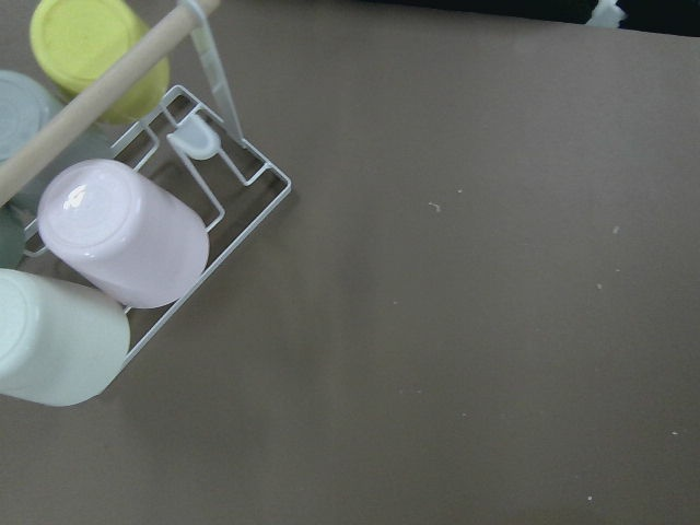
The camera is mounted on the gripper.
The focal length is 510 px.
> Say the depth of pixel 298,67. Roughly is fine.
The camera is 46 cm from pixel 298,67.
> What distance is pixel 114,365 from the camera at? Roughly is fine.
I'd say 31 cm.
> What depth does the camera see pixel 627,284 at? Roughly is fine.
The camera is 45 cm from pixel 627,284.
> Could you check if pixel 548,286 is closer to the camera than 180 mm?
No.
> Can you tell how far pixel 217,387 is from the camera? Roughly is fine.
Somewhere near 40 cm.
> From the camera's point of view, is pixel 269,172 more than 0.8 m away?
No.
